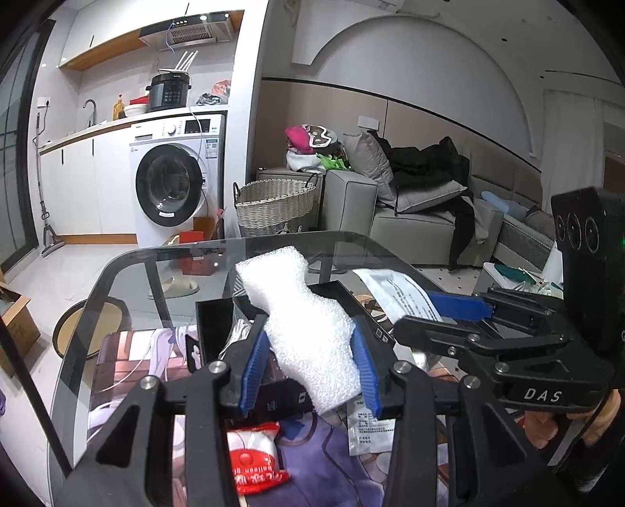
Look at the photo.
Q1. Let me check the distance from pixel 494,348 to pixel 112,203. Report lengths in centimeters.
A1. ~191.3 cm

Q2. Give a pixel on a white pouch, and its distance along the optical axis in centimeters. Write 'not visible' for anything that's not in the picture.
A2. 367,429, 18.9 cm

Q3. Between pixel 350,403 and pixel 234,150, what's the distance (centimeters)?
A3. ~132.8 cm

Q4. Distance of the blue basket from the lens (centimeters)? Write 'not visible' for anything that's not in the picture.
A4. not visible

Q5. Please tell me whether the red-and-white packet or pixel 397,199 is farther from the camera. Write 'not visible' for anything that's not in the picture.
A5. pixel 397,199

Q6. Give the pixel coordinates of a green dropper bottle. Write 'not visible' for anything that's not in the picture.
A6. not visible

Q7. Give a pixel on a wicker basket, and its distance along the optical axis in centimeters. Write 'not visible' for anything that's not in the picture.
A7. 274,210, 112.7 cm

